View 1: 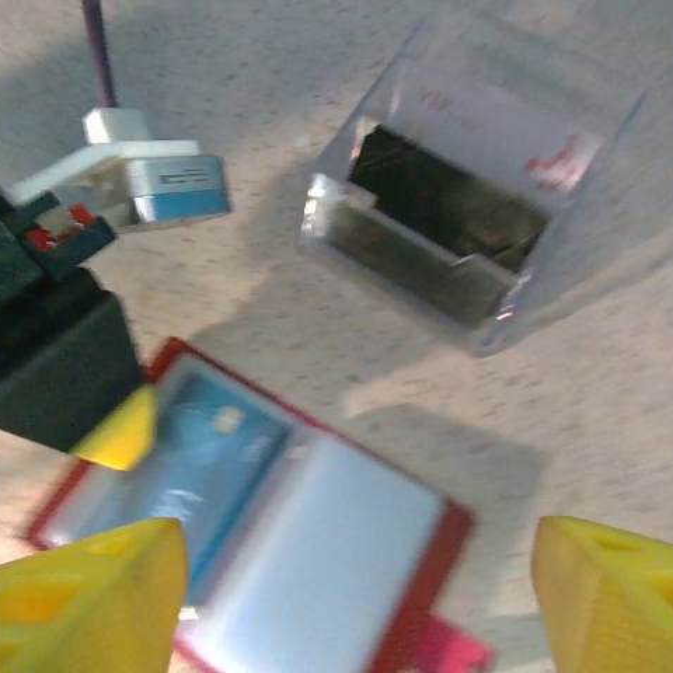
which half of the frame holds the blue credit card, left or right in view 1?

Left

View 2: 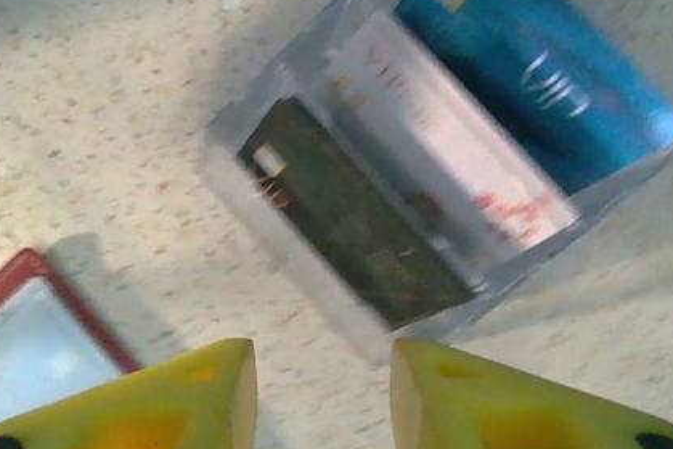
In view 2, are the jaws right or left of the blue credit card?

Left

